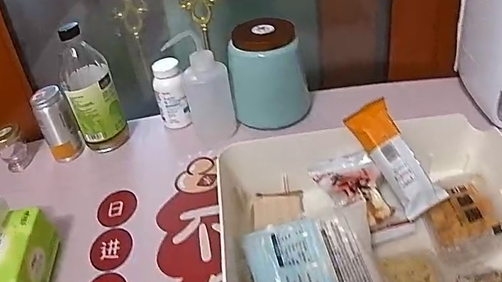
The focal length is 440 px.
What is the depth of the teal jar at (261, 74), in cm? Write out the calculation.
True size ≈ 9.7 cm
Edges: (231, 79), (302, 68)
Size in pixels = √((302 − 231)² + (79 − 68)²) = 72 px
Distance from the camera = focal length × true size / size in pixels = 440 × 9.7 / 72 = 59.3 cm
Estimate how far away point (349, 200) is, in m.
0.447
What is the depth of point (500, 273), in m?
0.391
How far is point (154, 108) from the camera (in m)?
0.699
